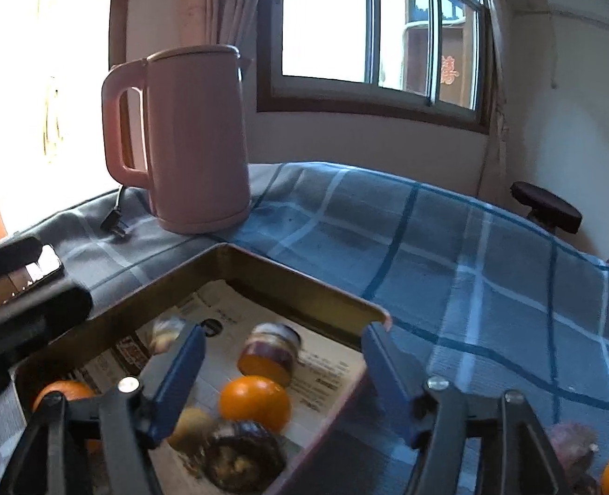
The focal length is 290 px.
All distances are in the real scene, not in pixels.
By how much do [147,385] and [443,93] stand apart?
2142mm

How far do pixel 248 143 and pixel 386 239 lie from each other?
90.1cm

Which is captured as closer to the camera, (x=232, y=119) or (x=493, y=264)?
(x=493, y=264)

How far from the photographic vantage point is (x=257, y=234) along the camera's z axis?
329mm

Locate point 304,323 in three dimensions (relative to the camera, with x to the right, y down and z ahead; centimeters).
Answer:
(0.1, 5.9, 21.5)

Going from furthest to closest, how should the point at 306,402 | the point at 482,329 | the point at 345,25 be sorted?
1. the point at 345,25
2. the point at 482,329
3. the point at 306,402

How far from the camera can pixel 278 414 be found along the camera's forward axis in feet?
0.415

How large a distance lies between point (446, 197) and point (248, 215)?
0.266 metres

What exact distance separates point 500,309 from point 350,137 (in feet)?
3.927

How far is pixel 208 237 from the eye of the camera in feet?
1.067

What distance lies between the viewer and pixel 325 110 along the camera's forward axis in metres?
1.147

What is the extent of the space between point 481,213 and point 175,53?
40.3 cm

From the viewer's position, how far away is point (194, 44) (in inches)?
28.43

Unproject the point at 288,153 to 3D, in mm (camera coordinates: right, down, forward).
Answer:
(-65, -400, 1164)

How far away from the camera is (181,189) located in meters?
0.313

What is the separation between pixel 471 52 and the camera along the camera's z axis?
1.539 m

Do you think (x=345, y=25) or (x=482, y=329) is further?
(x=345, y=25)

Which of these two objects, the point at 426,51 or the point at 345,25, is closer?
the point at 345,25

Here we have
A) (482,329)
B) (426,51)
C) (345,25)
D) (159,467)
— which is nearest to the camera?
(159,467)

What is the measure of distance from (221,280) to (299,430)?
146 mm

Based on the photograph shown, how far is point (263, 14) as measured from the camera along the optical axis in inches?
31.84

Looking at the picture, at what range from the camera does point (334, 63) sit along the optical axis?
1.155 meters

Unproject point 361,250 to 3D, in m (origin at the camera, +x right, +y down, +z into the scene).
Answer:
(0.063, 0.003, 0.311)
